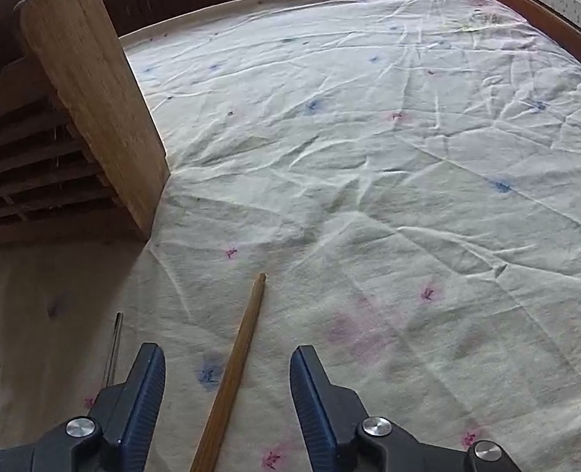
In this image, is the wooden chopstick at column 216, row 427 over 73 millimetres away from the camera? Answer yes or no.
Yes.

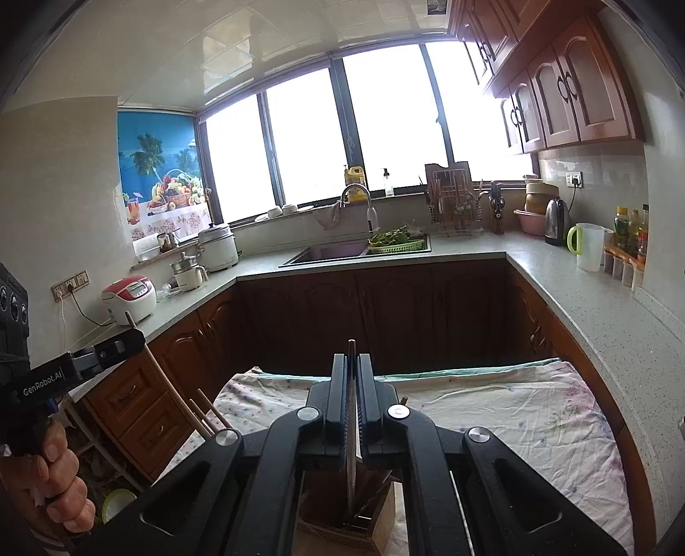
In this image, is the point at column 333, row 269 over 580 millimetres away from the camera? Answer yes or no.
Yes.

